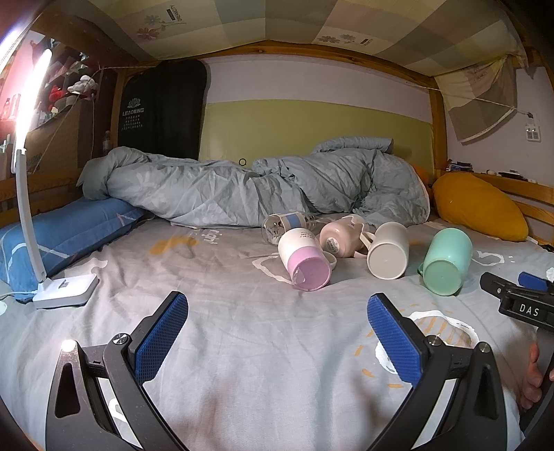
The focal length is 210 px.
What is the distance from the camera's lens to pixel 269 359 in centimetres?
17.7

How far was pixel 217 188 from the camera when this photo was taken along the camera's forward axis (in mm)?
620

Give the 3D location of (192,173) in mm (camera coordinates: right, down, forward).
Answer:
(-271, -191, 641)

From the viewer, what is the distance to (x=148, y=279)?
0.302m

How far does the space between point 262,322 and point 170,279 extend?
0.582 ft

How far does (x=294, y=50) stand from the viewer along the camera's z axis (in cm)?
83.0

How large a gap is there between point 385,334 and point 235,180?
2.048 feet

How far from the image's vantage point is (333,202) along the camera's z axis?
0.762 meters

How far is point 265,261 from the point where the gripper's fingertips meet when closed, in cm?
28.7

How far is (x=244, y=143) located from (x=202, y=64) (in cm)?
51.4

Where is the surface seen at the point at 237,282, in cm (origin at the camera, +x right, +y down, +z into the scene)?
(-6.1, 8.0, 32.8)

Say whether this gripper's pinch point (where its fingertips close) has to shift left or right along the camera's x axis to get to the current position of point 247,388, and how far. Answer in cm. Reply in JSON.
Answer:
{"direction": "left", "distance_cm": 2.3}

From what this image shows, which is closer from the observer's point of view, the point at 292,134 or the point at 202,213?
the point at 202,213

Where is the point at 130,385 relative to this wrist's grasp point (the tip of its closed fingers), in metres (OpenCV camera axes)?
(-0.044, 0.012, -0.090)

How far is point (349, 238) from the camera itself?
1.302 feet

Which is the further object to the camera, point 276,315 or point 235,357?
point 276,315

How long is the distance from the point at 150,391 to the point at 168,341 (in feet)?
0.359

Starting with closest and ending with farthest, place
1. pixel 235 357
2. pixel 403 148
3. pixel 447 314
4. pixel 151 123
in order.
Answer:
pixel 235 357, pixel 447 314, pixel 151 123, pixel 403 148

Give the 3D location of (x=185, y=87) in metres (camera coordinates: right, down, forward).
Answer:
(-0.459, -0.729, 0.829)

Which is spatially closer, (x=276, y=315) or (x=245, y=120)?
(x=276, y=315)

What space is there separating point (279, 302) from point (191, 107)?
1.032 meters

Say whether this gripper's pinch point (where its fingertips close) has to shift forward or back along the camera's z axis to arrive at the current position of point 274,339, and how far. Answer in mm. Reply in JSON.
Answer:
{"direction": "forward", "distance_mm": 74}

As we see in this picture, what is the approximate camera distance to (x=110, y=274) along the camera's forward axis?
28.7 cm

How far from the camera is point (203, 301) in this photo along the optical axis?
10.37 inches

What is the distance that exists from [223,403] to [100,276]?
12.40 inches

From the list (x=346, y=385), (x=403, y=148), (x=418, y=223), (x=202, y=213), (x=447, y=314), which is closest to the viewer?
(x=346, y=385)

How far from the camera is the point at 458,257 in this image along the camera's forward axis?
230 mm
